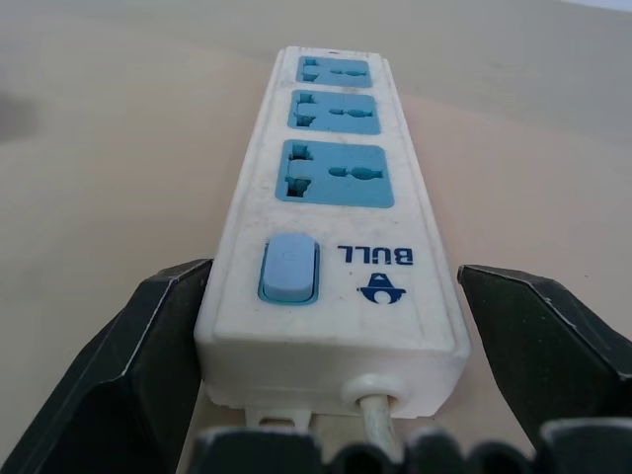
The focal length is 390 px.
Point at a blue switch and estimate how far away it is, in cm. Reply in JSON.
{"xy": [288, 272], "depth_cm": 8.0}
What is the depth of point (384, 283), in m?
0.084
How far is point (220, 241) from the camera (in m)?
0.092
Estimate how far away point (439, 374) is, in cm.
7.9
